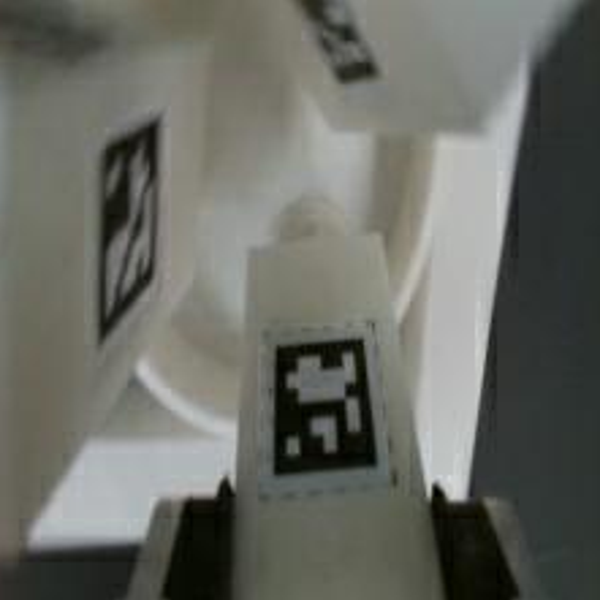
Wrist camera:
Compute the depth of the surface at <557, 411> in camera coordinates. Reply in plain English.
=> The distance from the camera to the surface at <557, 411> is 6.7 in.
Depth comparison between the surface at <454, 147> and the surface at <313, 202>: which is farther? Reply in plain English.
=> For the surface at <454, 147> versus the surface at <313, 202>, the deeper object is the surface at <313, 202>.
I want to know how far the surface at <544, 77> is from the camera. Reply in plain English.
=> The surface at <544, 77> appears at a camera distance of 5.6 in.
